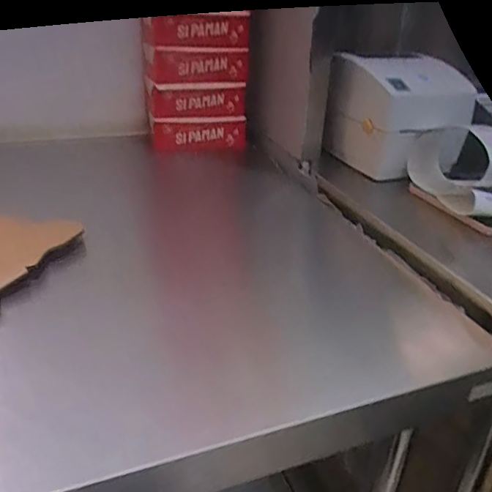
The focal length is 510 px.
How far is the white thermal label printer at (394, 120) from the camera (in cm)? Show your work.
Edge pixels: (325, 116), (472, 116)
Real span ≈ 23.0 cm
Apparent span = 472 − 325 = 147 px
Depth = focal length × real span / apparent span = 510 × 23.0 / 147 = 79.8 cm
